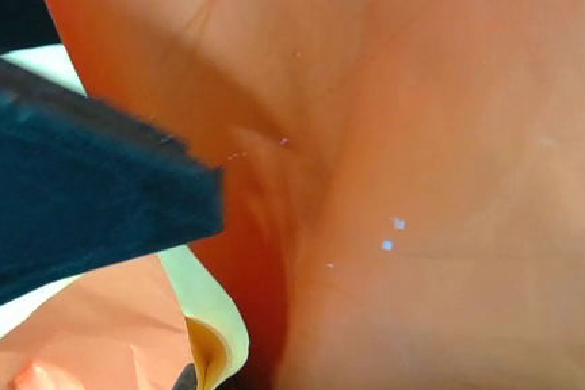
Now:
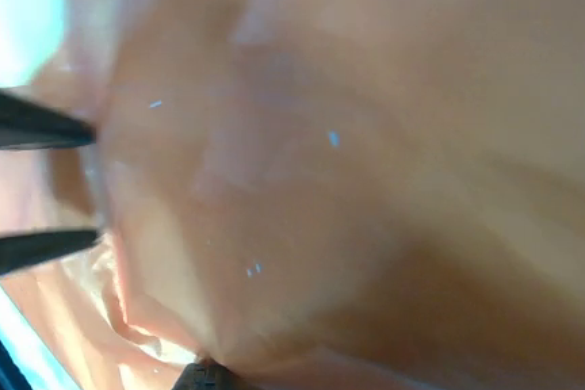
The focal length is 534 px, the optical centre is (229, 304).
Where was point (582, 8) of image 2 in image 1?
out of view
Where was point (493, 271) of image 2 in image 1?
out of view
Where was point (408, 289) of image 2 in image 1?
out of view
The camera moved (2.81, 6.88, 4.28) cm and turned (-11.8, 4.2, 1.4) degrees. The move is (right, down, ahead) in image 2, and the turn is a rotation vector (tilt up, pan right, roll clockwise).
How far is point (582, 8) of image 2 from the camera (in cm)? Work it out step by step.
Same point in image 1: out of view, so can't triangulate
Estimated depth ≈ 6.1 cm
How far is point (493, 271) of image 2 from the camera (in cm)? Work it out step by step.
Same point in image 1: out of view, so can't triangulate
Estimated depth ≈ 8.0 cm
